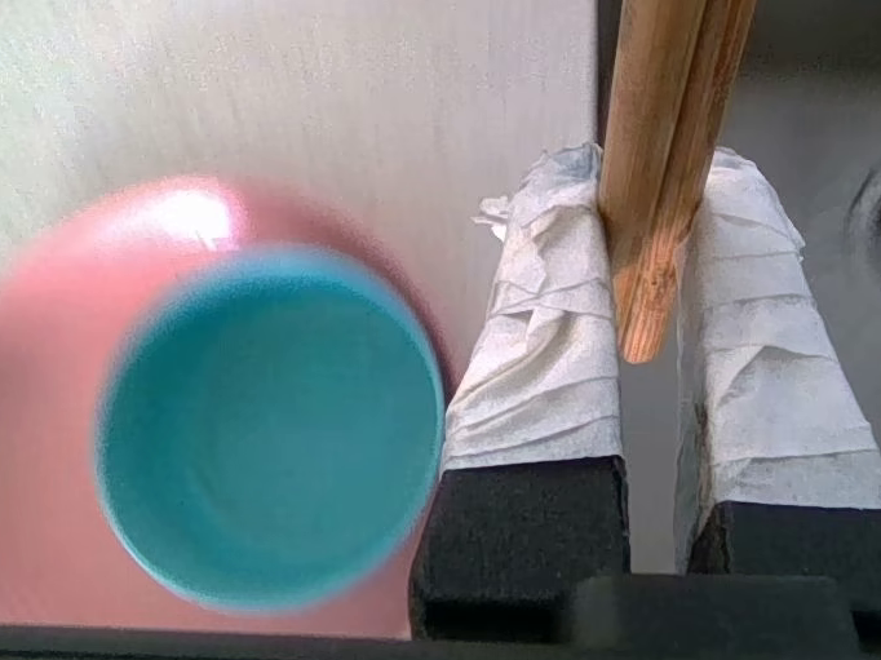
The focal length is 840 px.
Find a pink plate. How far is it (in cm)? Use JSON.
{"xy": [17, 559], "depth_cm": 30.4}
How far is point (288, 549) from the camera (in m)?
0.303
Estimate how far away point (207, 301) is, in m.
0.305
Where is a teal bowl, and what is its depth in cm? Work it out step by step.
Pixel: (270, 430)
Opposite edges: (269, 249), (269, 608)
Size in the image = 608 − 249 = 359 px
Real size ≈ 12.3 cm
Depth = focal length × real size / size in the image = 840 × 12.3 / 359 = 28.8 cm
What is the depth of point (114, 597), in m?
0.310
